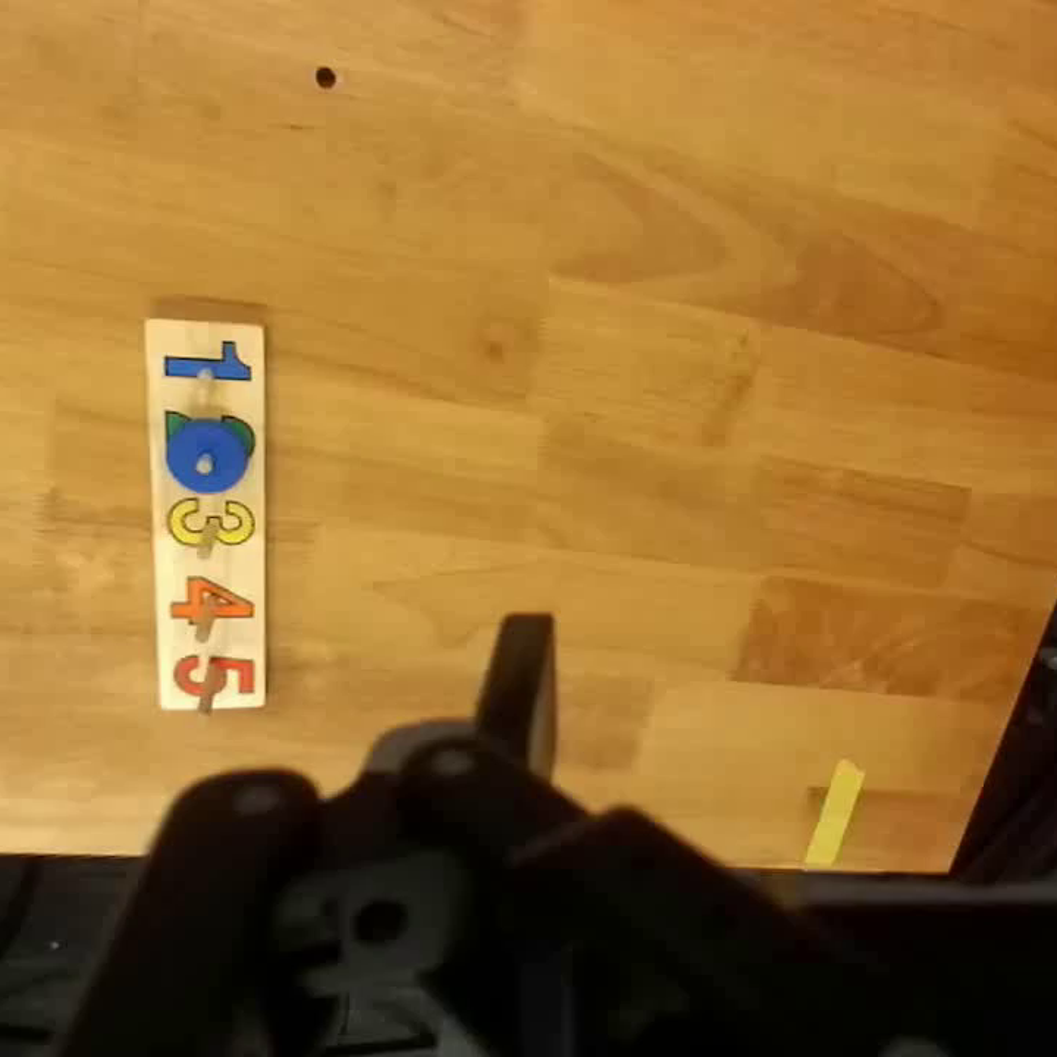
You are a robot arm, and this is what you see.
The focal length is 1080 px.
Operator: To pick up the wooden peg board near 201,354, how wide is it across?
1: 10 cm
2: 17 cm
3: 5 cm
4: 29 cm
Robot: 3
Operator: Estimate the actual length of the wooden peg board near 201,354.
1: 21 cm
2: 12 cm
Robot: 1
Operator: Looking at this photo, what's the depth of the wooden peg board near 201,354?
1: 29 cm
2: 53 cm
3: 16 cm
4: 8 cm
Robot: 2
